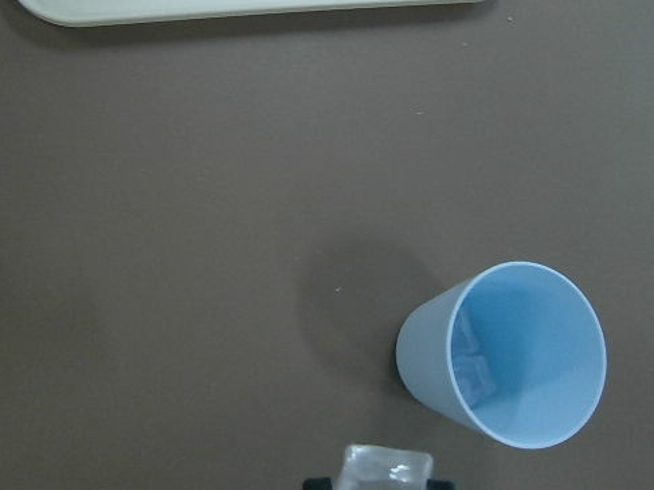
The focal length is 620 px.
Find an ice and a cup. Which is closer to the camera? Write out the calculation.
Ice: at (378, 474), depth: about 16.8 cm
Cup: at (502, 353), depth: about 32.4 cm
Depths: 16.8 < 32.4
Closer to the camera: ice
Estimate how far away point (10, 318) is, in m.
0.285
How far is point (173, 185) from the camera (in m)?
0.323
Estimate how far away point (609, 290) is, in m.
0.380
